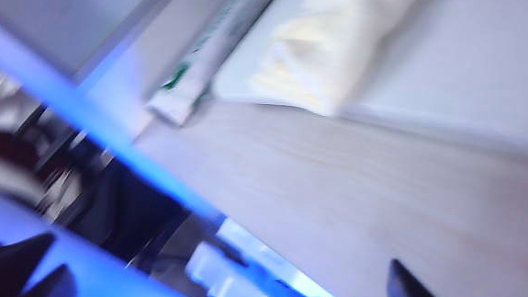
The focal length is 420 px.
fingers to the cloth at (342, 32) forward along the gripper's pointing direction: 34 centimeters
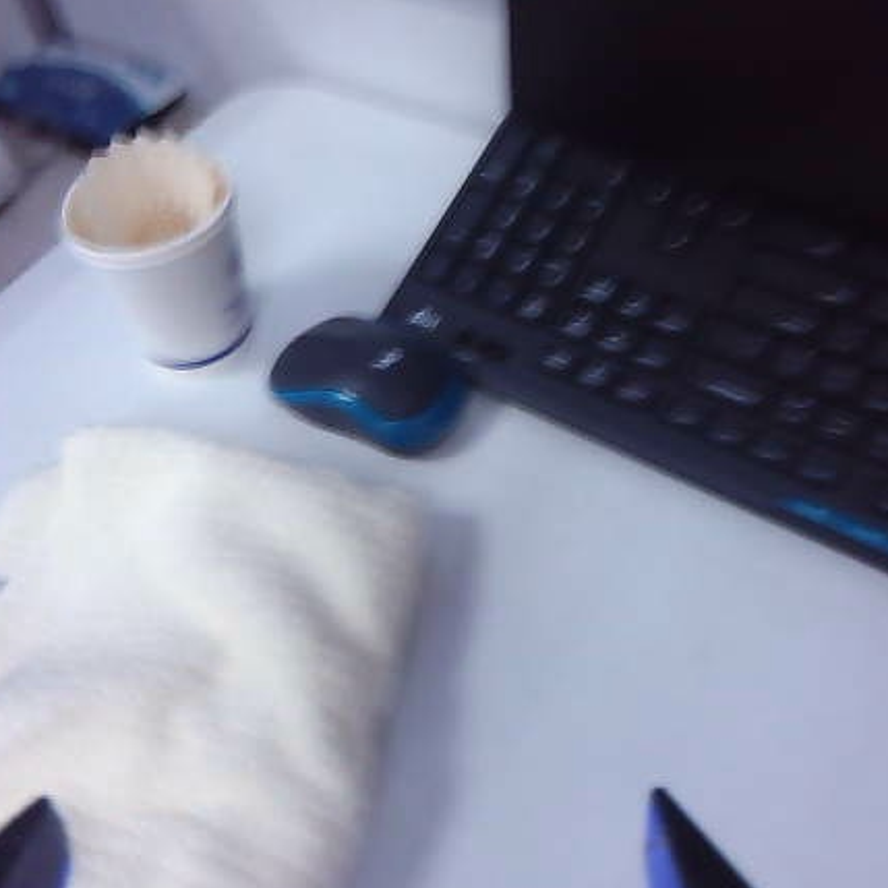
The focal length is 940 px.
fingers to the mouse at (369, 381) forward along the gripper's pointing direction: 30 centimeters
